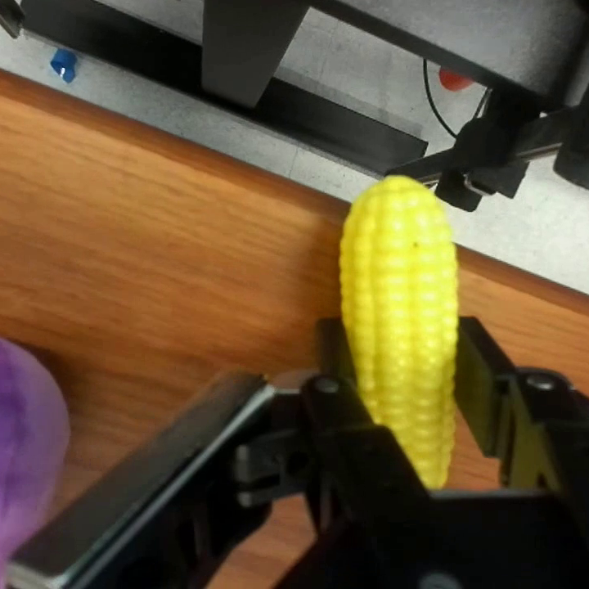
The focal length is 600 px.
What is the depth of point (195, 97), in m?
0.871
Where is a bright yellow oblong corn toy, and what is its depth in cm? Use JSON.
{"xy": [398, 264], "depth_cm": 15.6}
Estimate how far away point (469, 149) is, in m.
0.259
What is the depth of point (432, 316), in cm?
15.8
